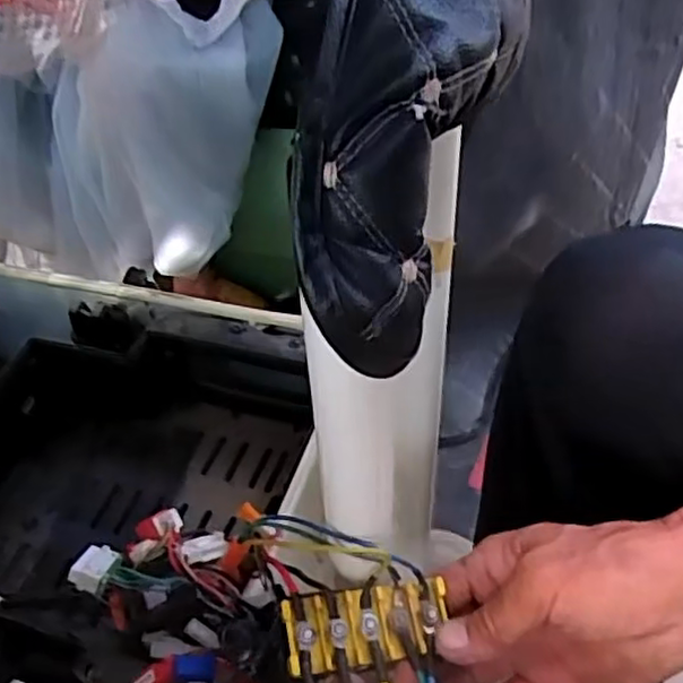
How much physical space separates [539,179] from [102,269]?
1.419 ft

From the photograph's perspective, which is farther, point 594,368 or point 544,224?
point 544,224

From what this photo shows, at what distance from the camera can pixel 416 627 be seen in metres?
0.37

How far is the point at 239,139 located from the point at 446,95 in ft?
1.63

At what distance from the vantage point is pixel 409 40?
0.753ft

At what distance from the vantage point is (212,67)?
66.8cm

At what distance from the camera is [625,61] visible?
62.0 cm

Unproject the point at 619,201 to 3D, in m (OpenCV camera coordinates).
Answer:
(0.278, -0.139, 0.783)

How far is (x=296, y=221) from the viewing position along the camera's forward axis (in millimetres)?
231

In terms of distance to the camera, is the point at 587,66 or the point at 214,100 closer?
the point at 587,66

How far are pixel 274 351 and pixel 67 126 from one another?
295 millimetres

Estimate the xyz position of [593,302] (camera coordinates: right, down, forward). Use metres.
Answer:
(0.126, -0.019, 0.385)

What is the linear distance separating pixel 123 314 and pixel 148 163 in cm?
13.7

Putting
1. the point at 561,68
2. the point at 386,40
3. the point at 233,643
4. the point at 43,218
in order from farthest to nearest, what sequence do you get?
the point at 43,218 > the point at 561,68 > the point at 233,643 > the point at 386,40

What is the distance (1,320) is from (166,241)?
176 mm

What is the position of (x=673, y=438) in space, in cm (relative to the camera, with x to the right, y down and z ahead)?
(16.3, 4.8, 37.3)

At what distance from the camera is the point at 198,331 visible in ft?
1.84

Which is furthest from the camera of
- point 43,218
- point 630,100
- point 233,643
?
point 43,218

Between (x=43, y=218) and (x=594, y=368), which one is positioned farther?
(x=43, y=218)

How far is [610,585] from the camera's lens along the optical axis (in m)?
0.32

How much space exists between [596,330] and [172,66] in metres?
0.44

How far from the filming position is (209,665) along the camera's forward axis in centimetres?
35.5

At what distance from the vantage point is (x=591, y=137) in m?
0.65
